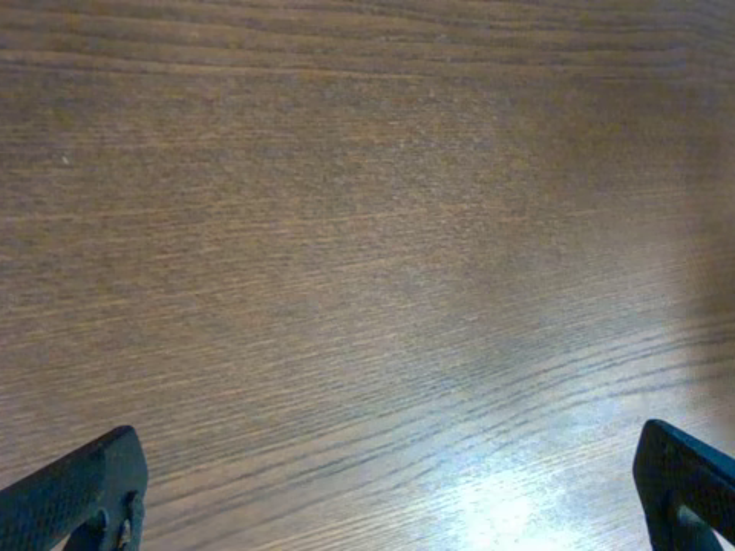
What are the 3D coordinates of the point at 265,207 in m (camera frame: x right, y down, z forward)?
(-0.037, -0.025, 0.186)

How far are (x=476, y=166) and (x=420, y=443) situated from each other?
0.123 m

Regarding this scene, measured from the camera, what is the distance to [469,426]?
8.78 inches

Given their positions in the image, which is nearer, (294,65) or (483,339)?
(294,65)

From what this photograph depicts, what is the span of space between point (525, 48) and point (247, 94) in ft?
0.406

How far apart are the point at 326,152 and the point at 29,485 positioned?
0.477 feet

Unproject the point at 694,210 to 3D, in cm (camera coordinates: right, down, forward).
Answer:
(17.7, -3.5, 25.9)

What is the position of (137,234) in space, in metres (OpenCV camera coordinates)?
(-0.078, -0.014, 0.173)

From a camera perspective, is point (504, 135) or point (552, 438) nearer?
point (504, 135)

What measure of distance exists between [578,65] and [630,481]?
0.712 feet

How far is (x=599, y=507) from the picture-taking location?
0.834ft

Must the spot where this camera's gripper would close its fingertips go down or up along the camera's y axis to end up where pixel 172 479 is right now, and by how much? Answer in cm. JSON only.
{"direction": "down", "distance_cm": 4.0}

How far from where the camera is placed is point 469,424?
0.223 metres

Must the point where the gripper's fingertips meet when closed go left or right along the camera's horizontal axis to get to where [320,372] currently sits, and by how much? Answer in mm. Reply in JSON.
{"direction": "left", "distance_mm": 22}

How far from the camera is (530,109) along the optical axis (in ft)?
0.719

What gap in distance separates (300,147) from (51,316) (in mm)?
102

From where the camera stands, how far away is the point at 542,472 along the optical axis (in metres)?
0.239

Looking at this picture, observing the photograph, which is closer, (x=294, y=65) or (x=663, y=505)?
(x=663, y=505)

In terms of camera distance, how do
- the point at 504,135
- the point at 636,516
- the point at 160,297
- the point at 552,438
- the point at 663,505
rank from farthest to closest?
the point at 636,516 > the point at 552,438 > the point at 504,135 > the point at 160,297 > the point at 663,505

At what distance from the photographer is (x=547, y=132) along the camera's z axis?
22.3 cm

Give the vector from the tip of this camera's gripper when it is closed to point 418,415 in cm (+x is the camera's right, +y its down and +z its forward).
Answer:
(1.8, 2.7, 11.9)

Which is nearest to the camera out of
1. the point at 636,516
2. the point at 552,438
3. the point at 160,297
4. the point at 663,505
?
the point at 663,505

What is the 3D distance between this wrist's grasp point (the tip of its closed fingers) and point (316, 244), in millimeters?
110

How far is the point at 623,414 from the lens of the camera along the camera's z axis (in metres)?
0.254

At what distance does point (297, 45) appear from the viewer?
18.4 centimetres

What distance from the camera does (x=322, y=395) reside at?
7.84 inches

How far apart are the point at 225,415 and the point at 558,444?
16.0 cm
